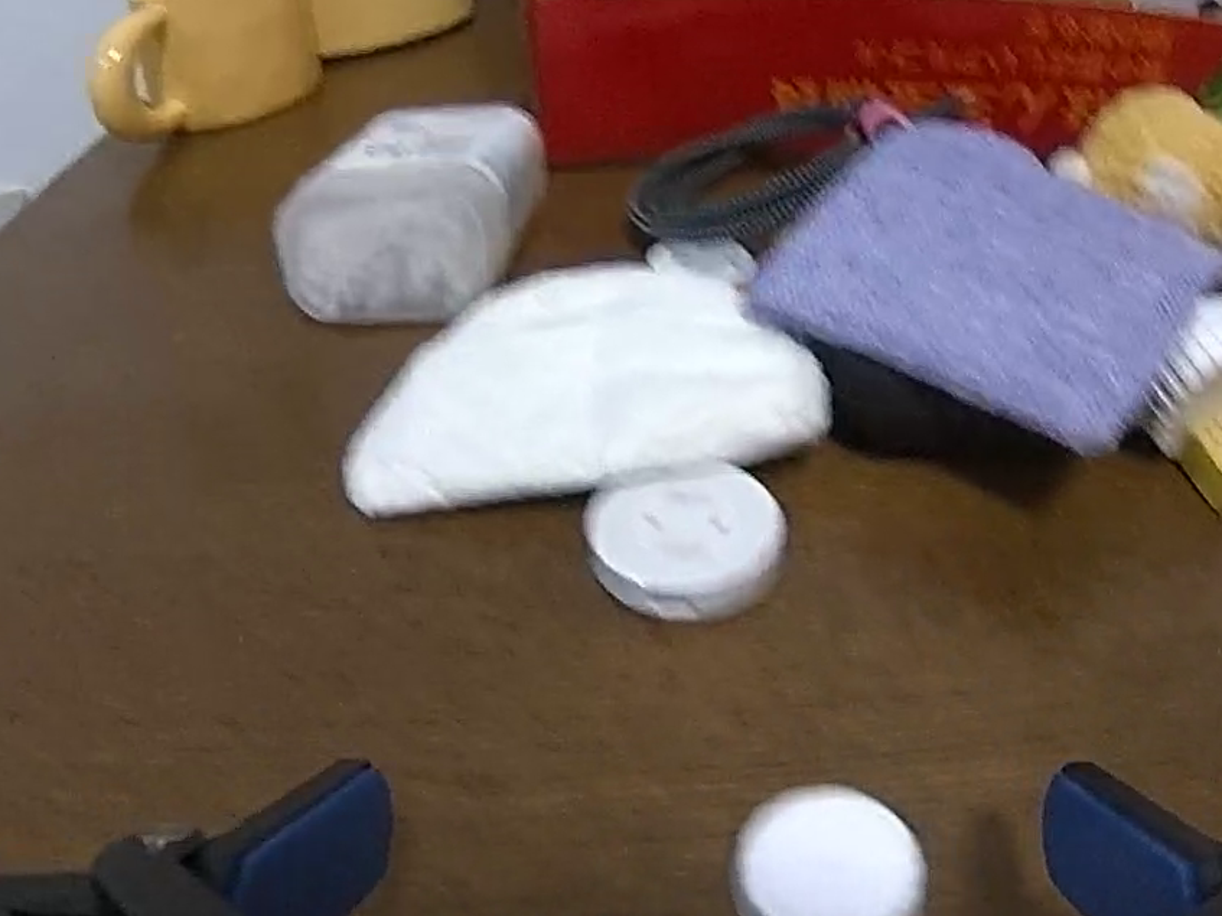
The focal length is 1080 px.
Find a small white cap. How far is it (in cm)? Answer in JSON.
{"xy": [830, 876], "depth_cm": 16.2}
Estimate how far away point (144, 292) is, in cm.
33.8
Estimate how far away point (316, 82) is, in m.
0.50
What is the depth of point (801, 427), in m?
0.24
